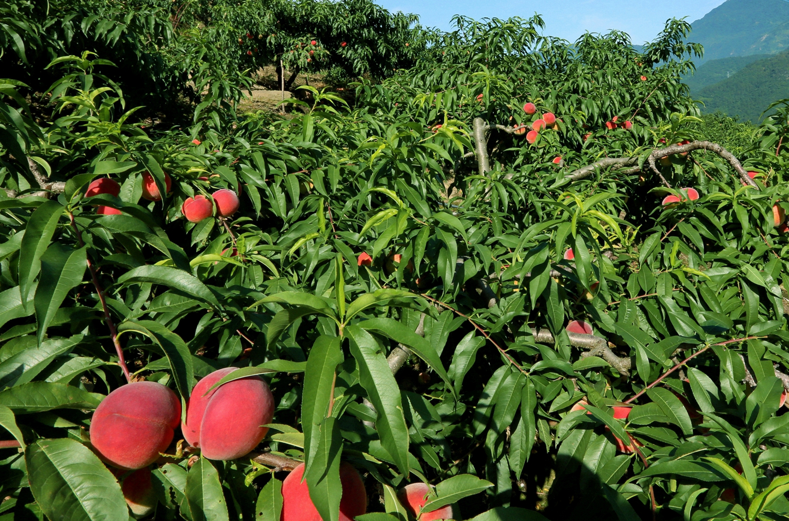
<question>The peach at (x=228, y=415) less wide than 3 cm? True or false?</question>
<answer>false</answer>
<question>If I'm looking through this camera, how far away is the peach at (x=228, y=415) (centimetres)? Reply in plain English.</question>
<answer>The camera is separated from the peach at (x=228, y=415) by 41.3 cm.</answer>
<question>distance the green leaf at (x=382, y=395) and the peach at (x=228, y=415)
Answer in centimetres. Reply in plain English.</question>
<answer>In the real scene, the green leaf at (x=382, y=395) and the peach at (x=228, y=415) are separated by 13.2 cm, point to point.</answer>
